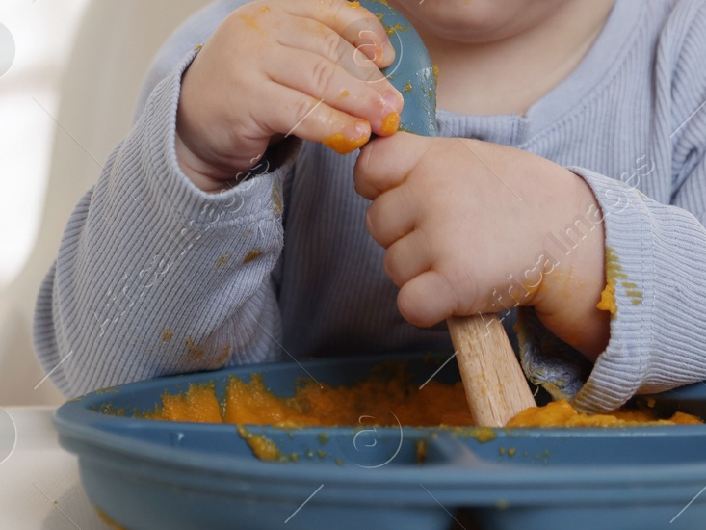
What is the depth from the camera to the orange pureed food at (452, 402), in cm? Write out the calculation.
Opposite edges: (143, 416), (695, 416)
Actual size across the line of sight ≈ 25.4 cm
Size in the image = 695 - 143 = 552 px
Focal length ≈ 1340 px
Depth = focal length × actual size / size in the image = 1340 × 25.4 / 552 = 61.7 cm
